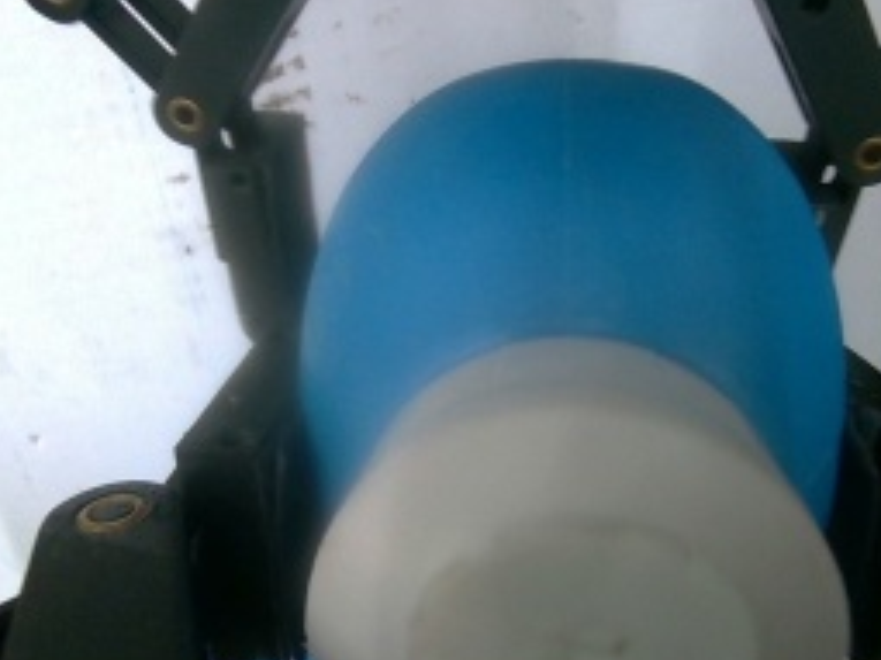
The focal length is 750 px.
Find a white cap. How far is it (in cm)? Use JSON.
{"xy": [578, 602], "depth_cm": 5.7}
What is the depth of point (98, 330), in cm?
35.7
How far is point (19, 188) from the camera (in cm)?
33.3
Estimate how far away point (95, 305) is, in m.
0.35
